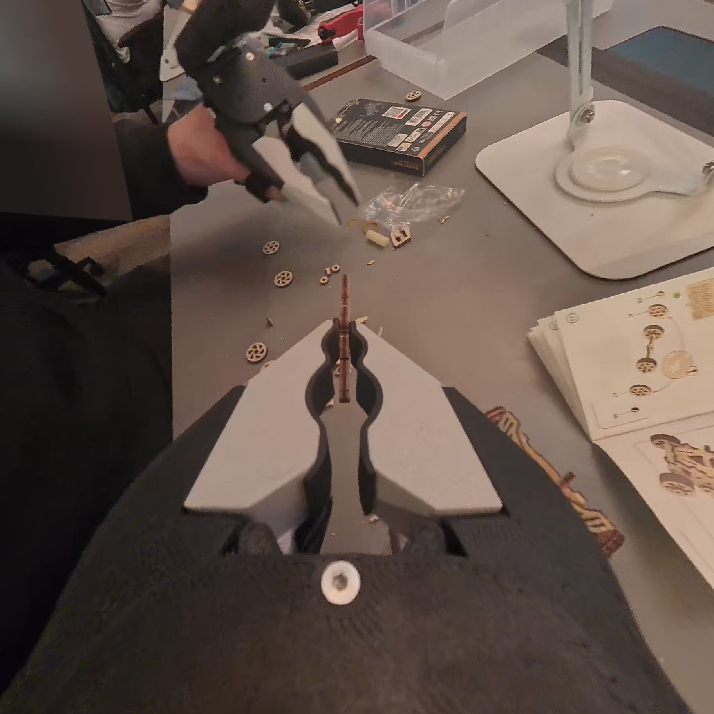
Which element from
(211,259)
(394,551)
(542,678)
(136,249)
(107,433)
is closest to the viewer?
(542,678)

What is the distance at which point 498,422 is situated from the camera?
213 mm

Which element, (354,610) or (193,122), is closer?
(354,610)

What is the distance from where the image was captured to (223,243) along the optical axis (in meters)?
0.422

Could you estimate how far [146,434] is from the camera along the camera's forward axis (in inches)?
11.49

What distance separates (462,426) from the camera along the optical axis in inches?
3.29

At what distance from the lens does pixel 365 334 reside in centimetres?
12.0

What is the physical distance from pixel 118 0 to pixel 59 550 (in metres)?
2.142

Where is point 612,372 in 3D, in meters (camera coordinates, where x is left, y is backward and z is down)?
(-0.161, -0.215, 0.010)

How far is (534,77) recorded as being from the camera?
43.8 centimetres

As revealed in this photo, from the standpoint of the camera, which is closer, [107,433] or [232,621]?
[232,621]

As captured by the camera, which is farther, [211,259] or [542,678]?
[211,259]

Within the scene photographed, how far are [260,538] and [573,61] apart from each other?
0.435 metres

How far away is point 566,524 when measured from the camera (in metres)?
0.063

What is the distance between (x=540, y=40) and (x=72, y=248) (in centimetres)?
235.6

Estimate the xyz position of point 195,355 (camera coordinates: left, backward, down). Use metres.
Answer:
(0.170, -0.339, -0.002)

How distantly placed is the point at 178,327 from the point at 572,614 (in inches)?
15.63

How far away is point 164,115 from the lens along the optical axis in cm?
67.6

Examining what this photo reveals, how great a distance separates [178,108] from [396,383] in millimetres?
862

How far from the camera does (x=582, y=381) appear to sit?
221 mm

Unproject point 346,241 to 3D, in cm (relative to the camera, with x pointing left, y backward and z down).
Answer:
(1.3, -37.0, -13.0)

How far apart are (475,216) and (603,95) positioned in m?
0.230

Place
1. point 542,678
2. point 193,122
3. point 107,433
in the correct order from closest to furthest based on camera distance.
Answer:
point 542,678 → point 107,433 → point 193,122
